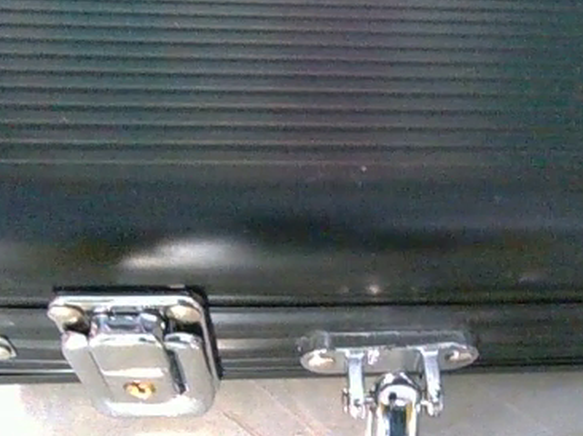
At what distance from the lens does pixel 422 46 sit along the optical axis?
0.420ft

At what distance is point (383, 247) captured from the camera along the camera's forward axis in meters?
0.104

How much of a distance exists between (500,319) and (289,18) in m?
0.075

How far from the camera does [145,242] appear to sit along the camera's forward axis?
0.103 m

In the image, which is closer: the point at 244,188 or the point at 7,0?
the point at 244,188

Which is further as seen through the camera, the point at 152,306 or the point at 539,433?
the point at 539,433

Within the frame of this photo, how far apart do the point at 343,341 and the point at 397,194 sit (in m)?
0.031

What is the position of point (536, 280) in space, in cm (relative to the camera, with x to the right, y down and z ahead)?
(4.4, 1.1, 10.8)

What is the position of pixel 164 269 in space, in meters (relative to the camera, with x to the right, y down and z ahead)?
(-0.021, 0.009, 0.105)

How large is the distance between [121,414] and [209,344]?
1.20 inches

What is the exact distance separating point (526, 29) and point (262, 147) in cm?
6.6

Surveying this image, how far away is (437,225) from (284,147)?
30 millimetres

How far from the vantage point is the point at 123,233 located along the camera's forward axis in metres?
0.103

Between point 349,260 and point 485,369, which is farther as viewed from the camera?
point 485,369

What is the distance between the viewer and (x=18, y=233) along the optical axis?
0.103 metres

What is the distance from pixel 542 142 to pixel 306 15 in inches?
2.21

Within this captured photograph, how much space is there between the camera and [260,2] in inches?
5.40

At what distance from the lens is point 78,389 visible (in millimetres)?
152

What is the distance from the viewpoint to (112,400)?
12.6 centimetres

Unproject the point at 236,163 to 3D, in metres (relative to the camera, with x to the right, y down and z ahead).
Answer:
(-0.009, -0.009, 0.108)

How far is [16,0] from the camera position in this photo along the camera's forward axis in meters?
0.138
